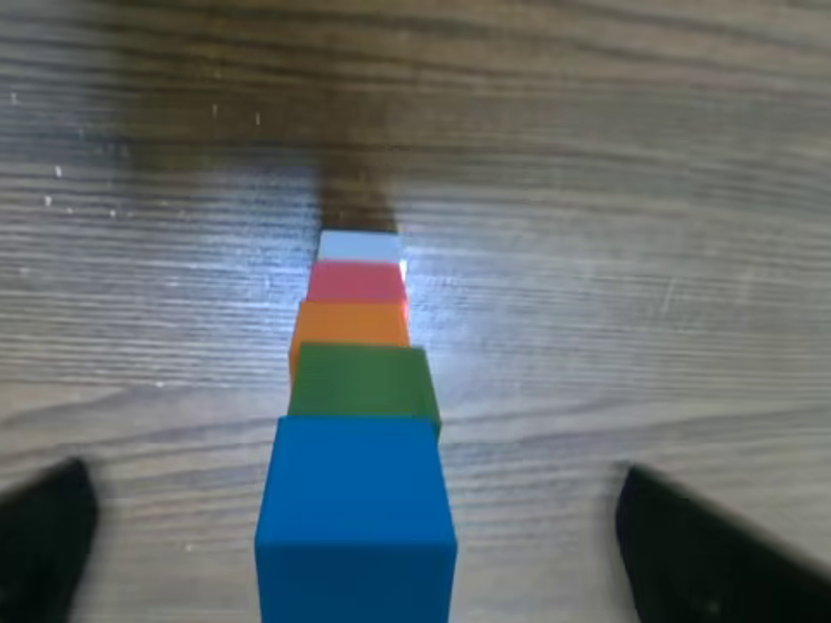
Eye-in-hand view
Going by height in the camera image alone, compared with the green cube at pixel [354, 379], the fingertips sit lower.
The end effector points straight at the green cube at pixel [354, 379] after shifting 1 mm to the left and 13 mm up.
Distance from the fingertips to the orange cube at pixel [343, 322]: 40 mm.
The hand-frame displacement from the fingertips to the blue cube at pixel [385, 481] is 5 mm to the right, 12 mm up and 10 mm back.
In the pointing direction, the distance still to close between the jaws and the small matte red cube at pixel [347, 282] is 62 mm.
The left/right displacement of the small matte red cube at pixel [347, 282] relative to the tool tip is 3 mm to the left.
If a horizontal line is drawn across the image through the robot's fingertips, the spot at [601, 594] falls below it.
